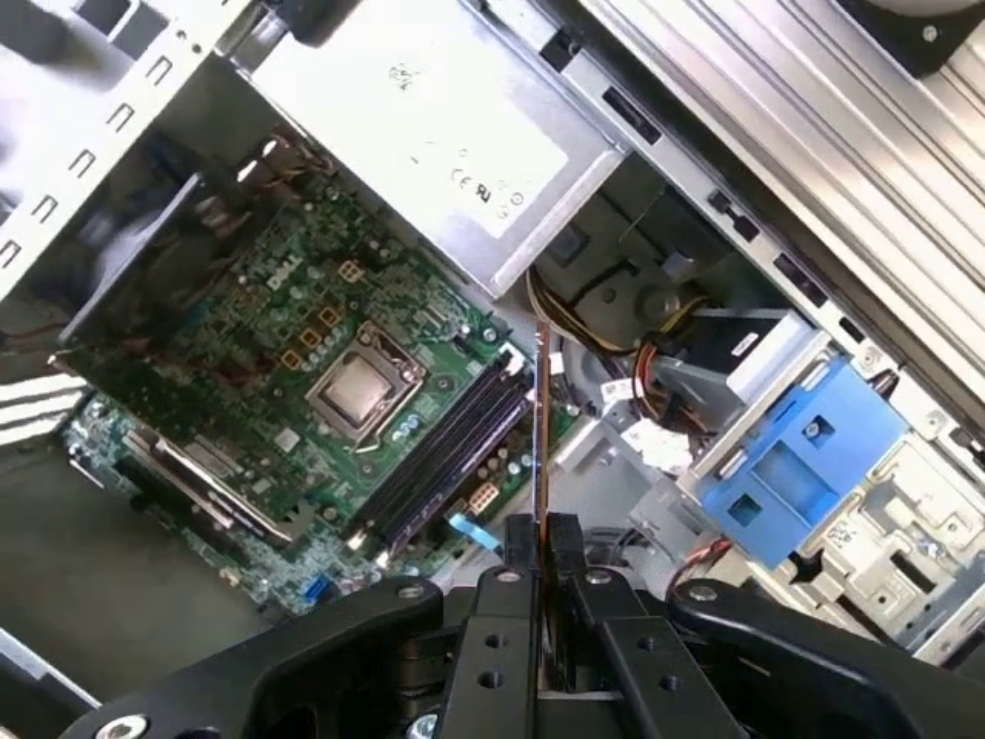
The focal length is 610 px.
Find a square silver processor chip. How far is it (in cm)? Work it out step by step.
Position in the image: (374, 377)
Endpoints: (330, 424), (399, 347)
Apparent size = sqrt((399 - 330)**2 + (424 - 347)**2) = 103 px
Actual size ~ 6.6 cm
Distance from the camera = focal length * actual size / apparent size = 610 * 6.6 / 103 = 39.1 cm
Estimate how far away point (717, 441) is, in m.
0.247
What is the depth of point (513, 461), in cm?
39.2
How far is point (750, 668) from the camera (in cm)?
9.8
